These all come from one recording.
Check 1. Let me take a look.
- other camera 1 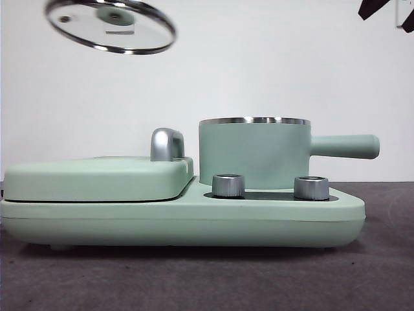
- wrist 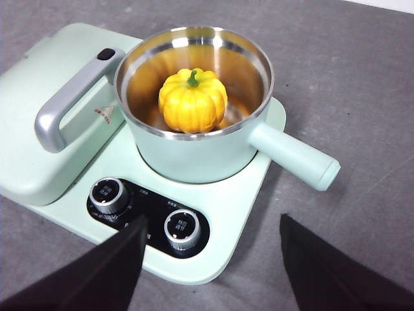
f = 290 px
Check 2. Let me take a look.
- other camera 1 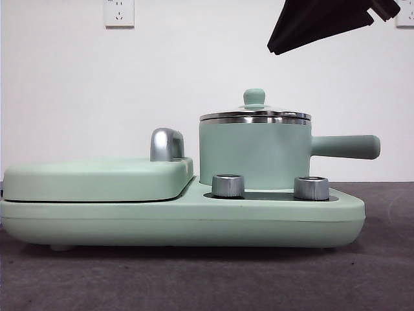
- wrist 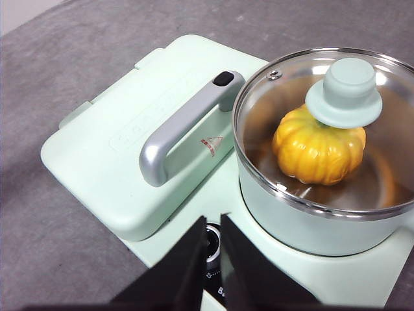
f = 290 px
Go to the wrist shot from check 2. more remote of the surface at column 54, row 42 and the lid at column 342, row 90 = surface at column 54, row 42
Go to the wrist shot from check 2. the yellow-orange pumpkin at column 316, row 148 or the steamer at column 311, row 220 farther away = yellow-orange pumpkin
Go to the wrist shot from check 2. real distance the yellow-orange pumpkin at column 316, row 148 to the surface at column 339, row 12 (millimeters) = 415
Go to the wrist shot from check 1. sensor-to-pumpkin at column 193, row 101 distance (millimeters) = 320
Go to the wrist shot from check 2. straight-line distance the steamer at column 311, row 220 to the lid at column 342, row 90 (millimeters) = 87
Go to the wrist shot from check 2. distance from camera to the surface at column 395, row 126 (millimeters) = 242
